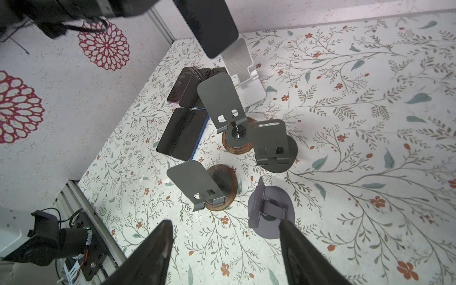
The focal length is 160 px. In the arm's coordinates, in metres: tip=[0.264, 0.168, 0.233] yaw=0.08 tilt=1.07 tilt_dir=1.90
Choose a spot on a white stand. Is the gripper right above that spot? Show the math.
White stand: pixel (236, 57)
Spot straight below the gripper: (280, 236)
Offset right in the picture ≈ -0.023 m
Offset up in the picture ≈ 0.333 m
Picture right, in the arm's axes = (cos(yaw), sin(yaw)) = (cos(0.08), sin(0.08)) = (0.997, 0.080)
Picture up, in the arm's axes = (-sin(yaw), cos(yaw)) = (-0.080, 0.997)
Move = offset right × picture right + offset up × picture up = -0.023 × (0.997, 0.080) + 0.333 × (-0.080, 0.997) = (-0.050, 0.330) m
Goal = tip + move = (0.264, 0.168) + (-0.050, 0.330) = (0.214, 0.498) m
Length of the move = √((-0.050)² + 0.330²) = 0.334 m
Lined up (within 0.02 m)? 0.334 ≥ 0.02, so no
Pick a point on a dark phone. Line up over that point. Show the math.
Dark phone: pixel (184, 150)
Spot straight below the gripper: (280, 236)
Offset right in the picture ≈ -0.215 m
Offset up in the picture ≈ 0.191 m
Picture right, in the arm's axes = (cos(yaw), sin(yaw)) = (cos(0.08), sin(0.08)) = (0.997, 0.080)
Picture up, in the arm's axes = (-sin(yaw), cos(yaw)) = (-0.080, 0.997)
Move = offset right × picture right + offset up × picture up = -0.215 × (0.997, 0.080) + 0.191 × (-0.080, 0.997) = (-0.230, 0.173) m
Goal = tip + move = (0.264, 0.168) + (-0.230, 0.173) = (0.034, 0.341) m
Length of the move = √((-0.230)² + 0.173²) = 0.288 m
Already lined up (within 0.02 m)? 0.288 ≥ 0.02, so no
